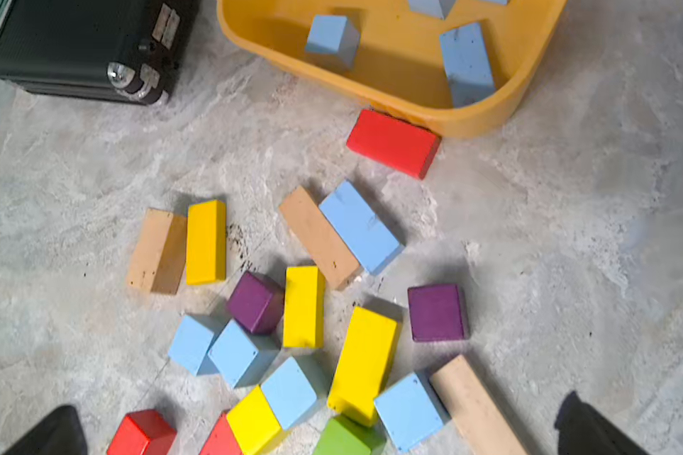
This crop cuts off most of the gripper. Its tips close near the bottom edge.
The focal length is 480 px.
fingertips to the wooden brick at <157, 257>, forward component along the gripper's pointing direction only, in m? About 0.24 m.
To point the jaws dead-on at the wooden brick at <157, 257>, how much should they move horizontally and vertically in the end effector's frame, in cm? 12 cm to the left and 14 cm down.
